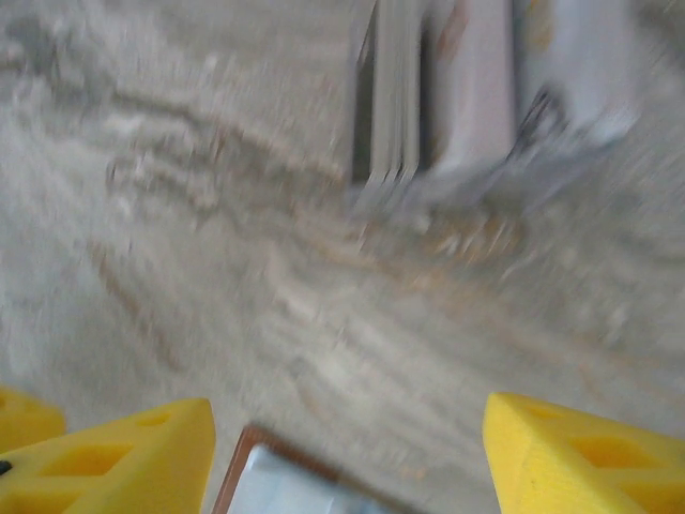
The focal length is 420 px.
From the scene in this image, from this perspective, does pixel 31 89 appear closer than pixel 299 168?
No

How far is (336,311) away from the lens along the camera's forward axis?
0.224 meters

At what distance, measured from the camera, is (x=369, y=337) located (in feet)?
0.707

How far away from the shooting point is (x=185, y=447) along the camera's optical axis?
0.264 feet

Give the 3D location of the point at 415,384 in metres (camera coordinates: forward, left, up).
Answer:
(0.204, -0.035, -0.062)

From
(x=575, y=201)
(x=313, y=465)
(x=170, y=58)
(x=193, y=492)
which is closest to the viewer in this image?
(x=193, y=492)

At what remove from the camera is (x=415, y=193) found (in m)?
0.189

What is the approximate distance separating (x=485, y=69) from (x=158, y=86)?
240 mm

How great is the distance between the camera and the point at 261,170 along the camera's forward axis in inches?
10.06

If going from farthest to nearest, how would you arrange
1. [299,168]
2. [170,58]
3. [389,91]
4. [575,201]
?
[170,58] > [299,168] > [575,201] > [389,91]

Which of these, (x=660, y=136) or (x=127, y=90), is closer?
(x=660, y=136)

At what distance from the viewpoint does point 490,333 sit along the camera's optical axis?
0.196 m

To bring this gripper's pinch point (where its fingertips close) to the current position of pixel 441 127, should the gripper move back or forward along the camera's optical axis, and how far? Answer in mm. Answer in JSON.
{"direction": "forward", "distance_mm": 71}

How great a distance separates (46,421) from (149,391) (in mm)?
64

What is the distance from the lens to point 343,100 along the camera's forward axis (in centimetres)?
24.4

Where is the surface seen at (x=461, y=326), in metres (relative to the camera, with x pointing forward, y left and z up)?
(0.201, -0.057, -0.033)

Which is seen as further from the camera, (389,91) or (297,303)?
(297,303)

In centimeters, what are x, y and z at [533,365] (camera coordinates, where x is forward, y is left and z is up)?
(18.8, -8.6, -4.9)

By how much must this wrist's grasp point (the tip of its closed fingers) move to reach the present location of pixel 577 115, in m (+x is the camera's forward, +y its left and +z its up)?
(0.042, -0.075, 0.082)

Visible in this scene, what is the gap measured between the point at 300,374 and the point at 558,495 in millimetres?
173

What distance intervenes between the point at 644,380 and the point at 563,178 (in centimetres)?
9.1

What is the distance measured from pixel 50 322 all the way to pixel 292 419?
0.200 m

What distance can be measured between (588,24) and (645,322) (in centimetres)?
12.1

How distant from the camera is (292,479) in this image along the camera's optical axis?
0.671 ft

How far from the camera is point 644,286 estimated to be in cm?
17.8

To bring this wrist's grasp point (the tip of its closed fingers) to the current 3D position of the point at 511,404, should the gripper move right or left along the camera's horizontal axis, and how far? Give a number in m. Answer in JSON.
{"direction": "right", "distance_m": 0.032}

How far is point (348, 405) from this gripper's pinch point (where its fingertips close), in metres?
0.126
